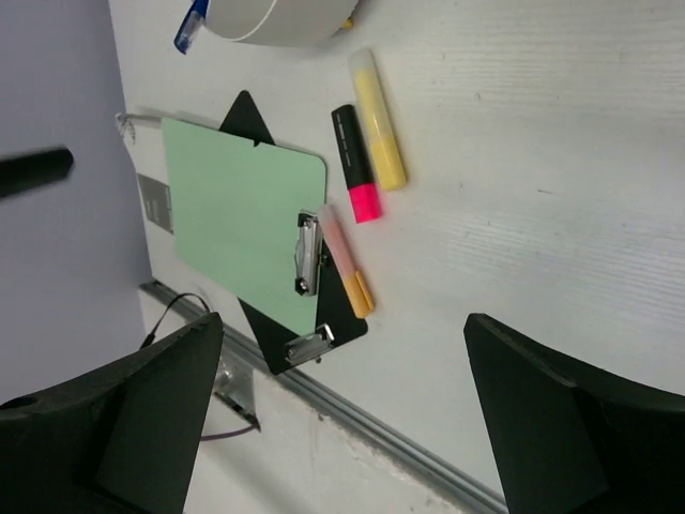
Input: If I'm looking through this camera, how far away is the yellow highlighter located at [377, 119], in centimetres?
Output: 34.5 centimetres, roughly.
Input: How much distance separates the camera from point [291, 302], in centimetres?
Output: Depth: 50.6 centimetres.
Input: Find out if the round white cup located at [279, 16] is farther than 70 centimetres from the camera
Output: no
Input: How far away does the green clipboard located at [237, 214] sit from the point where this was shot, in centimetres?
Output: It's 53.5 centimetres away.
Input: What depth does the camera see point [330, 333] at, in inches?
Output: 18.7 inches, roughly.
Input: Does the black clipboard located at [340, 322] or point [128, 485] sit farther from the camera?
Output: The black clipboard located at [340, 322] lies farther out.
